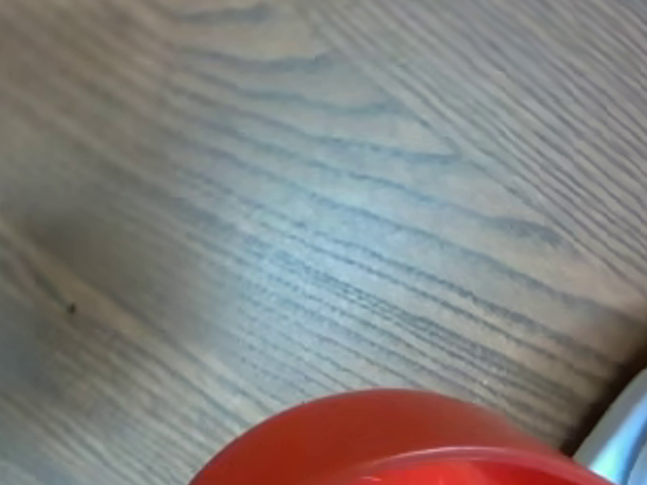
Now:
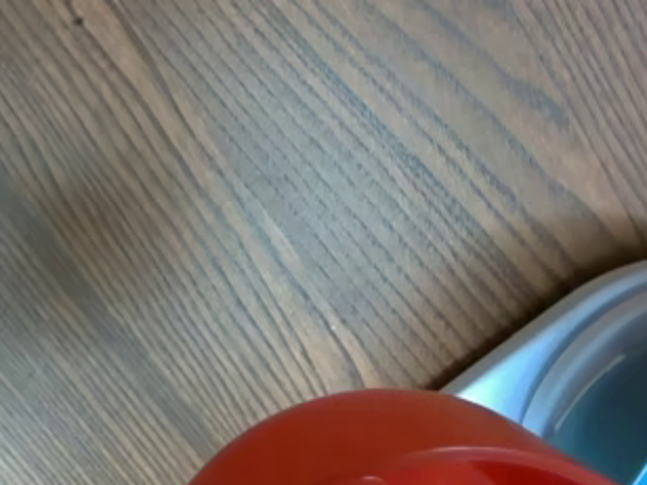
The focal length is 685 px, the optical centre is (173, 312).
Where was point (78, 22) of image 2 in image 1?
[74, 306]
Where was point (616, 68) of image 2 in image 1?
[587, 174]
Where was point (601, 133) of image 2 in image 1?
[595, 236]
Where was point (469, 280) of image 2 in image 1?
[512, 407]
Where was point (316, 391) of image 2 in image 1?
out of view
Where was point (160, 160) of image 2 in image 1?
[186, 399]
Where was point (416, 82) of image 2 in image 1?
[401, 253]
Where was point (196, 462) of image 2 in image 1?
out of view
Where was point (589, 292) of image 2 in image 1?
[637, 395]
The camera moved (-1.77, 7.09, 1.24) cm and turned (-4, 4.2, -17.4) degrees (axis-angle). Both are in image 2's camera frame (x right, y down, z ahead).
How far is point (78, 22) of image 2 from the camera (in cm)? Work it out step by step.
Same point in image 1: (74, 306)
Lens distortion: small
Without the rotation = (74, 306) rotated by (4, -4.2, 17.4) degrees = (36, 221)
Shift in y = 221 - 22 = 199 px
Pixels from centre = 221 - 312 = -91 px
Depth = (focal length * move down - pixels from centre * move ahead) / shift = (685 * 7.09 - (-91) * 1.24) / 199 = (4856.65 - (-112.84)) / 199 = 4969.49 / 199 = 25.0 cm
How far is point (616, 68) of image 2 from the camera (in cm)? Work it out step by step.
Same point in image 1: (587, 174)
Lens distortion: small
Without the rotation = (587, 174) rotated by (4, -4.2, 17.4) degrees = (554, 251)
Shift in y = 251 - 68 = 183 px
Pixels from centre = 251 - 312 = -61 px
Depth = (focal length * move down - pixels from centre * move ahead) / shift = (685 * 7.09 - (-61) * 1.24) / 183 = (4856.65 - (-75.64)) / 183 = 4932.29 / 183 = 27.0 cm
